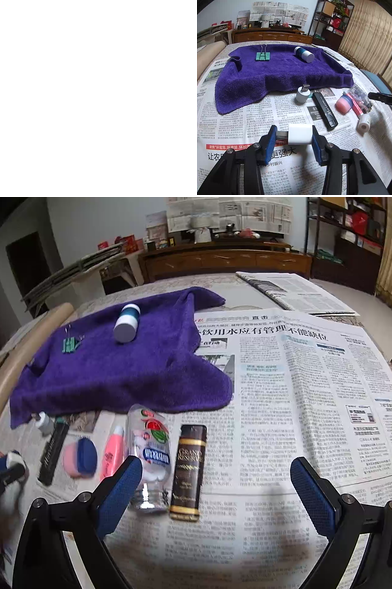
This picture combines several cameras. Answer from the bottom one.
For a two-finger grasp, how wide is the brown-and-gold bottle at (x=189, y=468)? Reply in plain English. -> About 2 centimeters, judging by the image.
Need depth of the brown-and-gold bottle at (x=189, y=468) from the camera. Reply in plain English. -> That's 14 centimeters.
